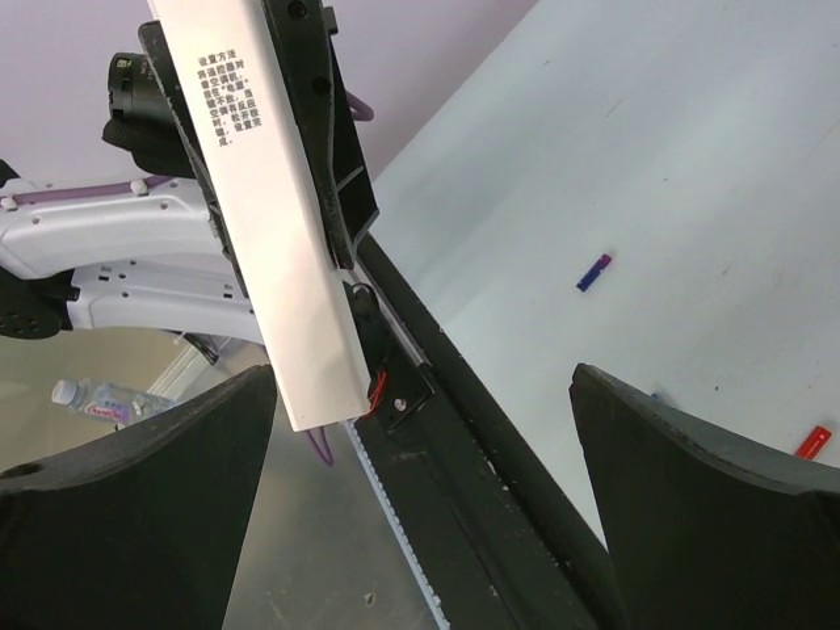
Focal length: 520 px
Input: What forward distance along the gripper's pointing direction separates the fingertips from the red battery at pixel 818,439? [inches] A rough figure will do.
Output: 3 in
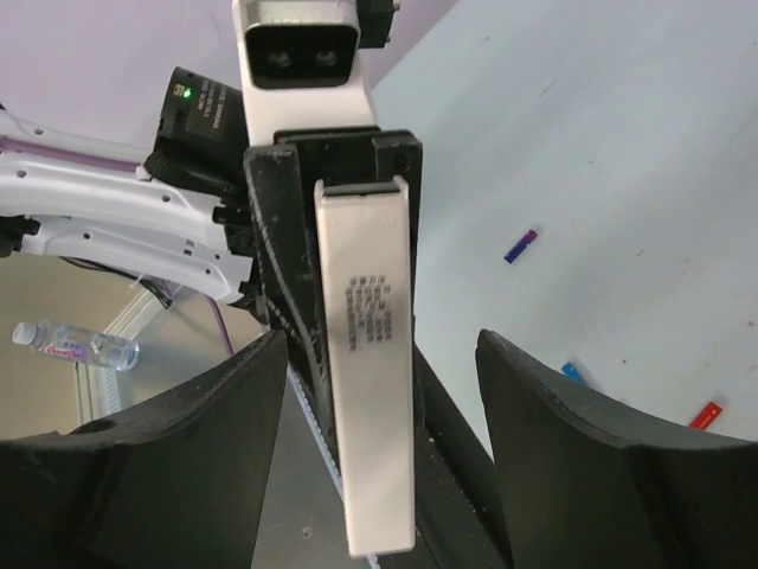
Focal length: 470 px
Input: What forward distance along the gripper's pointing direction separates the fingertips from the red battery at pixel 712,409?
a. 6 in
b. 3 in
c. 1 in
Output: b
